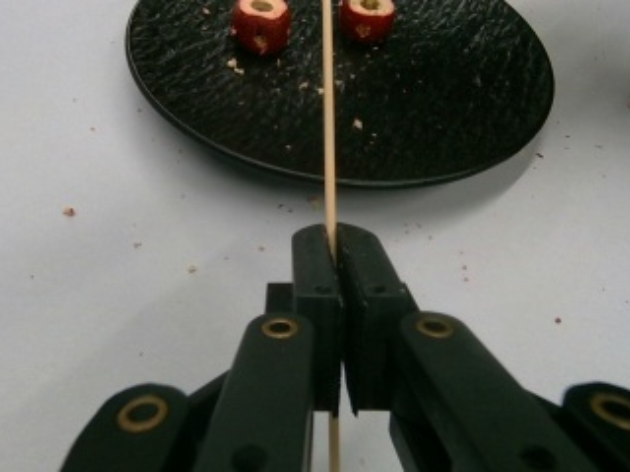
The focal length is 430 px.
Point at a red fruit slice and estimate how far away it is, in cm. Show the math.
Location: (260, 24)
Edges: (231, 27), (288, 27)
Apparent size = 288 − 231 = 57 px
True size ≈ 2.8 cm
Distance from the camera = focal length × true size ÷ apparent size = 430 × 2.8 ÷ 57 = 21.1 cm
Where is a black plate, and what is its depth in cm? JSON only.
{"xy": [445, 93], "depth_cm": 20.8}
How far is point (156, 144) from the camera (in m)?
0.191
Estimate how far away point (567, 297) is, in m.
0.159
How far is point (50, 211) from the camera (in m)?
0.167
